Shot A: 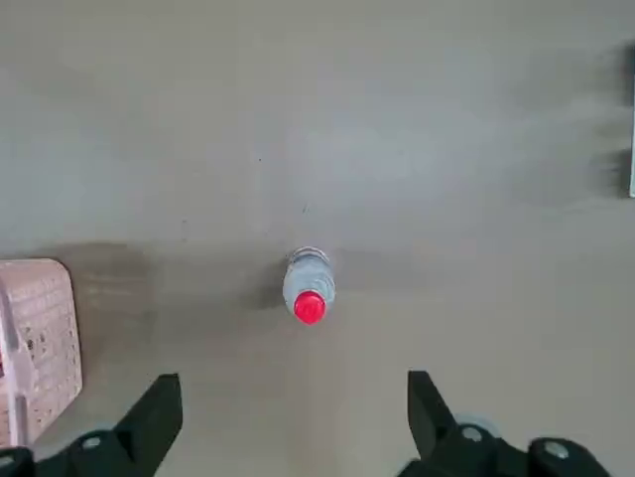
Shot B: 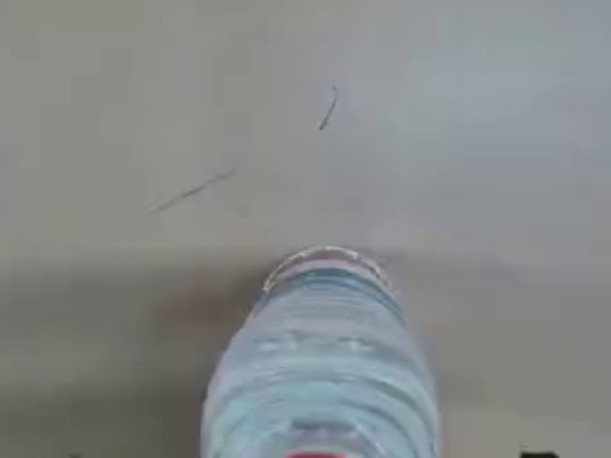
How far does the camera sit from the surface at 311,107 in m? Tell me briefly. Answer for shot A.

It's about 0.567 m away.

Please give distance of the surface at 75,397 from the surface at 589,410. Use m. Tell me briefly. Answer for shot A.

Approximately 0.841 m.

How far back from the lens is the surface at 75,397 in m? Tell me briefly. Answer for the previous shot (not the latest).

Its depth is about 0.619 m.

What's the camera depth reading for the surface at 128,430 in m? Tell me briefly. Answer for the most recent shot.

That's 0.348 m.

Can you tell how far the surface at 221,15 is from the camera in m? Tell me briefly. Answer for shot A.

0.550 m from the camera.

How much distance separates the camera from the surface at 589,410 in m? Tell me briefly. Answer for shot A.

0.628 m, roughly.

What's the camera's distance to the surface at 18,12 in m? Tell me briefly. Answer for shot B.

0.334 m.

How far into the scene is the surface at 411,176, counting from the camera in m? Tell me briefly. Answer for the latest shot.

It's 0.329 m away.

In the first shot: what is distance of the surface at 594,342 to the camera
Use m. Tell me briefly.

0.613 m or so.

